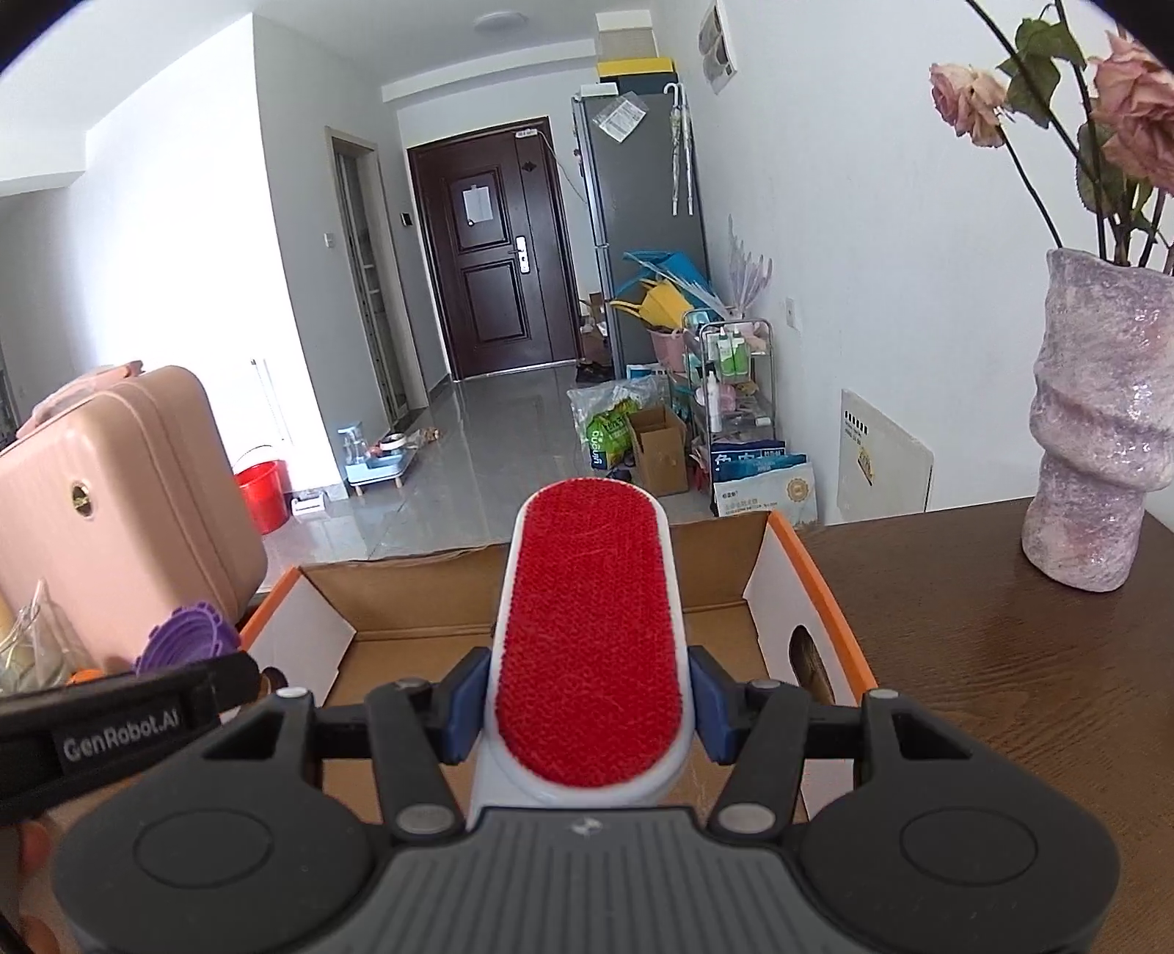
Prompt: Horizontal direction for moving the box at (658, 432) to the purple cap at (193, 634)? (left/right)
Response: left

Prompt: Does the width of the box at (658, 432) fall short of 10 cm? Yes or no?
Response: No.

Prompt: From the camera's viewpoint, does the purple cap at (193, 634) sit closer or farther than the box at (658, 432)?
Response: closer

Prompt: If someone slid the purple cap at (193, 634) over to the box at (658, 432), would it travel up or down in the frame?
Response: up

